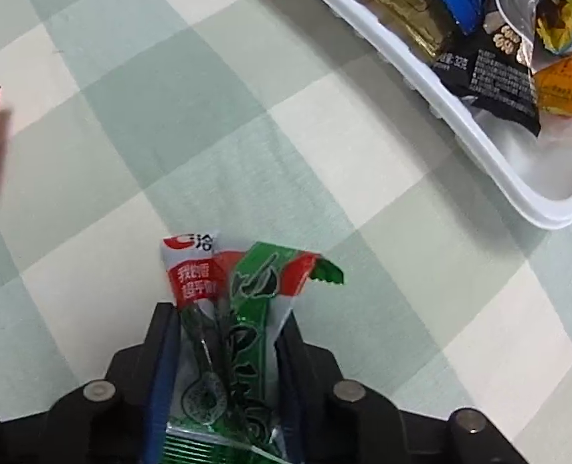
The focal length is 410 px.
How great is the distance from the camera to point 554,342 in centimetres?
14.1

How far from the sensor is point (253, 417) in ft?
0.31

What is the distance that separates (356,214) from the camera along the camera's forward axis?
0.469 feet

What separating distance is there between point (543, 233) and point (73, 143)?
19.4 cm

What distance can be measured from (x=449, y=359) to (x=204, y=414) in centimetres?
8.8

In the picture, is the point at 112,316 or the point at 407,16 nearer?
the point at 112,316

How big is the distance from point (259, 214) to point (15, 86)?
0.392ft

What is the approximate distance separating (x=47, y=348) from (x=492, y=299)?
0.531 feet

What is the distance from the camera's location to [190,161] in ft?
0.46

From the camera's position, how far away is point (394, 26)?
0.15 meters

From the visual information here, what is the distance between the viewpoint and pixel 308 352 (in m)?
0.10

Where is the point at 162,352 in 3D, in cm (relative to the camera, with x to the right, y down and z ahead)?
(-2.9, 2.9, 9.3)

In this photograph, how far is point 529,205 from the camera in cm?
11.8

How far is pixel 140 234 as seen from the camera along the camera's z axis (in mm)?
132

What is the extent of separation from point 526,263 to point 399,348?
0.07 m

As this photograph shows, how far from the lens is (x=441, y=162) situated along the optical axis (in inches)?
5.99

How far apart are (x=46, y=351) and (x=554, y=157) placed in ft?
0.69

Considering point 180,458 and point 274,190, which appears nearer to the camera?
point 180,458

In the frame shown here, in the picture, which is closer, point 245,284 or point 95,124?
point 245,284

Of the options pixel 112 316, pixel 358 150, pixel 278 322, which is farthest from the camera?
pixel 358 150

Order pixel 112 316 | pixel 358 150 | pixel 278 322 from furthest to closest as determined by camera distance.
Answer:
pixel 358 150 > pixel 112 316 > pixel 278 322

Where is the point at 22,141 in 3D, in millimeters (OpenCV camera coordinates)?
(-103, -35, 135)

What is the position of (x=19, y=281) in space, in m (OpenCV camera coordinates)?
(-0.093, 0.019, 0.122)
